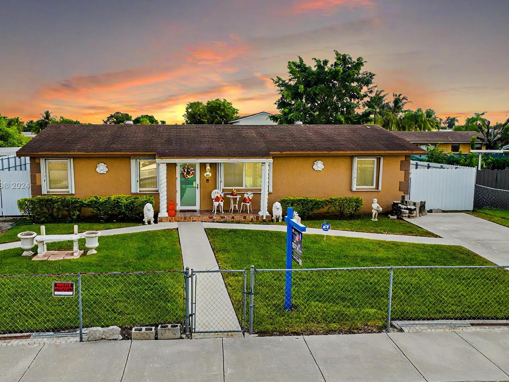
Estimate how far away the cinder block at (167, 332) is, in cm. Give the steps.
Opposite edges: (156, 332), (181, 331)
Real size ≈ 40.8 cm
Size in the image = √((181 - 156)² + (332 - 331)²) = 25 px
Focal length ≈ 340 px
Distance from the camera = focal length × real size / size in the image = 340 × 40.8 / 25 = 554.9 cm
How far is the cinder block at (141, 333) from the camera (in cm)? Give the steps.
Opposite edges: (131, 333), (155, 332)
Real size ≈ 40.9 cm
Size in the image = √((155 - 131)² + (333 - 332)²) = 24 px
Distance from the camera = focal length × real size / size in the image = 340 × 40.9 / 24 = 579.4 cm
